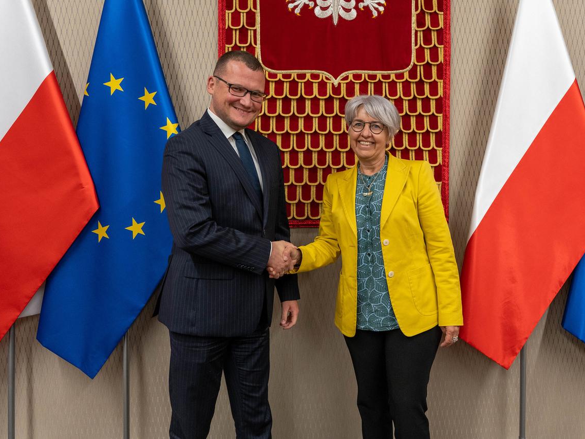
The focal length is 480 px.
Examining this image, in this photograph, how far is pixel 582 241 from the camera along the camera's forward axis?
1750 millimetres

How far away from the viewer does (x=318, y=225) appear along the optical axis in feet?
6.30

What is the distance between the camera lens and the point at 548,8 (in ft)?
5.72

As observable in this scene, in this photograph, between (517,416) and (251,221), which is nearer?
(251,221)

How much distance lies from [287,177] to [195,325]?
2.48 feet

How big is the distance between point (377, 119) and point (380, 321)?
2.07 ft

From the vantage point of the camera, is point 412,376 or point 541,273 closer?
point 412,376

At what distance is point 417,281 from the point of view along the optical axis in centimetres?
149

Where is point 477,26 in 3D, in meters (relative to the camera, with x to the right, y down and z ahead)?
(0.75, -0.78, 1.92)

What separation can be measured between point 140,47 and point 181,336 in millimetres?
1053

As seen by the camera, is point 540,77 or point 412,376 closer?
point 412,376

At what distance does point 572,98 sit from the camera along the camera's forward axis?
174cm

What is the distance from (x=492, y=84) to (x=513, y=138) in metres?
0.31

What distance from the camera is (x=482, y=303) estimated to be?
1743 mm

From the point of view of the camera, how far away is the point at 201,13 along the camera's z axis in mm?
1894

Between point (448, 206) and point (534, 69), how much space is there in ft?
1.95

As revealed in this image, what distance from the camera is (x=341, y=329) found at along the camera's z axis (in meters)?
1.58

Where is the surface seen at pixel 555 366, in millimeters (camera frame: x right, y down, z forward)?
(1106, 619, 2000)

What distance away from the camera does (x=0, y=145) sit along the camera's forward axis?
1.69 metres

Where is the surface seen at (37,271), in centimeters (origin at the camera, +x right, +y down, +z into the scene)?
(-91, 19, 173)

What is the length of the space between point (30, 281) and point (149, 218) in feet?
1.54
